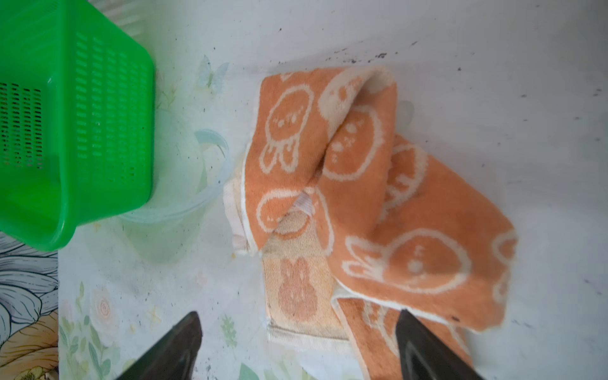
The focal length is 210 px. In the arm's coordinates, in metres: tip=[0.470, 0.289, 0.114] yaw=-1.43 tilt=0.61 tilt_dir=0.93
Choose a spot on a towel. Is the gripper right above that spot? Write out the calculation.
Towel: pixel (362, 220)
Going straight down, the gripper lands at: (335, 272)
Error right in the image ≈ 0.020 m
Error up in the image ≈ 0.037 m
Image right, in the arm's axes = (cos(yaw), sin(yaw)) = (cos(-1.43), sin(-1.43)) = (0.140, -0.990)
Image up, in the arm's axes = (-sin(yaw), cos(yaw)) = (0.990, 0.140)
Move = error right × image right + error up × image up = 0.020 × (0.140, -0.990) + 0.037 × (0.990, 0.140) = (0.039, -0.015) m
Target = tip + move = (0.470, 0.289) + (0.039, -0.015) = (0.509, 0.274) m
Distance to move = √(0.039² + (-0.015)²) = 0.042 m
Lined up (within 0.02 m)? 0.042 ≥ 0.02, so no
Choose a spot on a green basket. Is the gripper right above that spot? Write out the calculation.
Green basket: pixel (77, 73)
Going straight down, the gripper lands at: (335, 272)
Error right in the image ≈ -0.219 m
Error up in the image ≈ 0.151 m
Image right, in the arm's axes = (cos(yaw), sin(yaw)) = (cos(-1.43), sin(-1.43)) = (0.140, -0.990)
Image up, in the arm's axes = (-sin(yaw), cos(yaw)) = (0.990, 0.140)
Move = error right × image right + error up × image up = -0.219 × (0.140, -0.990) + 0.151 × (0.990, 0.140) = (0.119, 0.238) m
Target = tip + move = (0.470, 0.289) + (0.119, 0.238) = (0.589, 0.527) m
Distance to move = √(0.119² + 0.238²) = 0.266 m
Lined up (within 0.02 m)? 0.266 ≥ 0.02, so no
